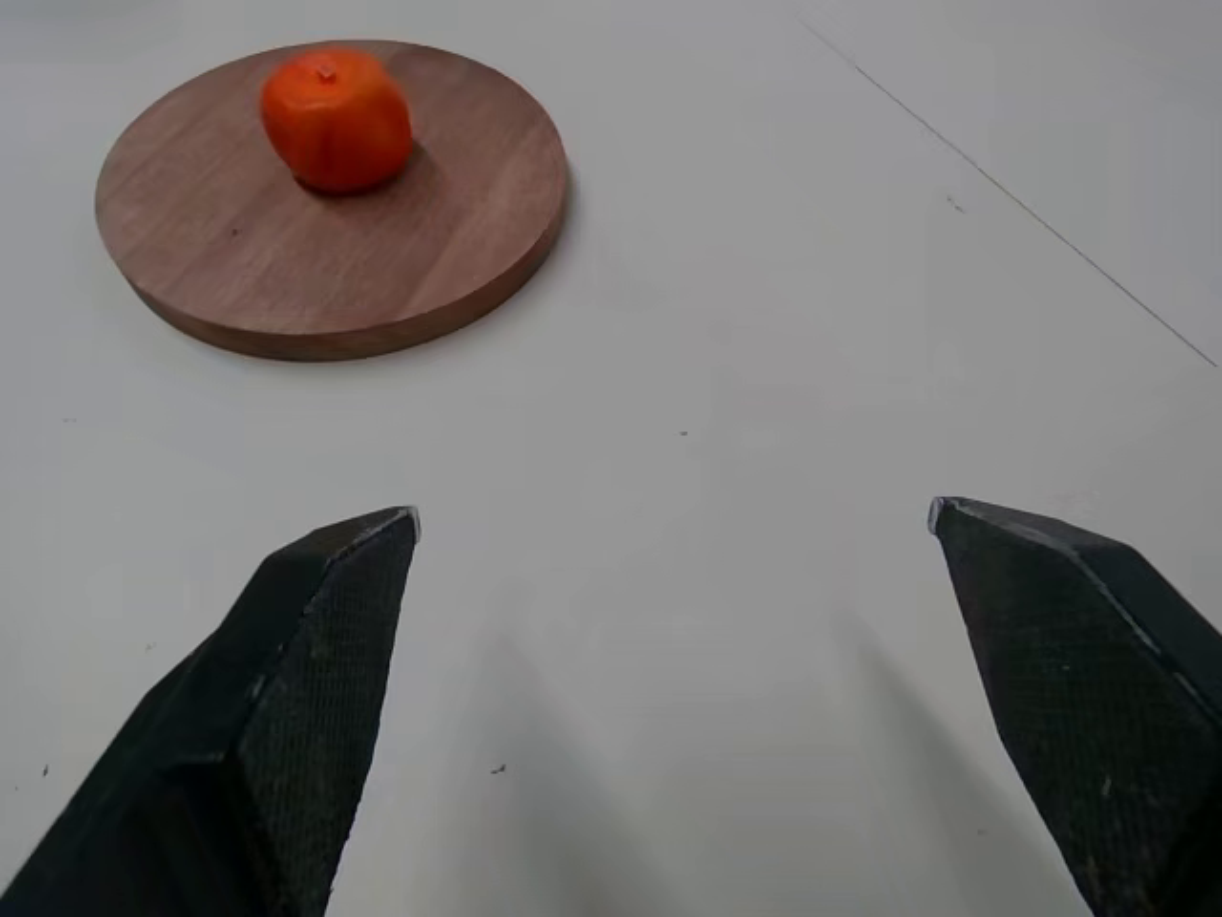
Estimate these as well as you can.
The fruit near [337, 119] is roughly 39 mm across.
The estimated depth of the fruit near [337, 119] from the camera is 204 mm.
